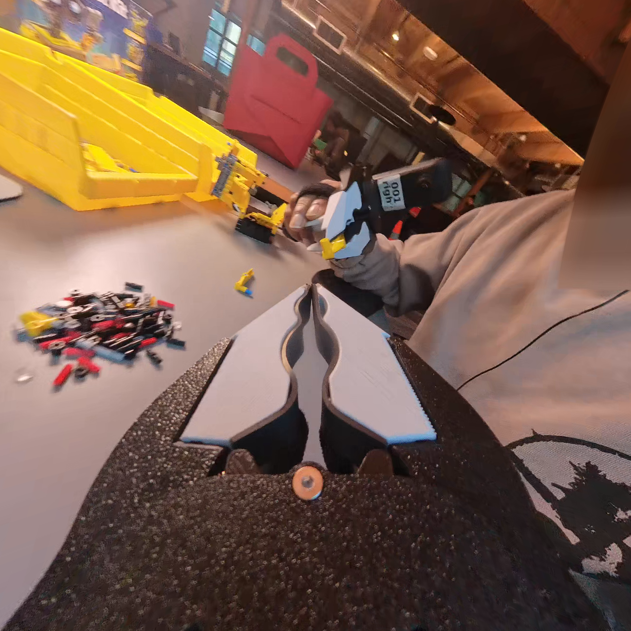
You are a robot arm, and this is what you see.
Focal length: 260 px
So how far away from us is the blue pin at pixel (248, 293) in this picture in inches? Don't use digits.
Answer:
fourteen inches
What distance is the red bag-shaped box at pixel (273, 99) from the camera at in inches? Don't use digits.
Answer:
thirty-six inches
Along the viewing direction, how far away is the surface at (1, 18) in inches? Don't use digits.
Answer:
fifteen inches
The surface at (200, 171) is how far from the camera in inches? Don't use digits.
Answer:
eighteen inches
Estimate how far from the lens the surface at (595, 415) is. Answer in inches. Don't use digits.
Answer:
eight inches
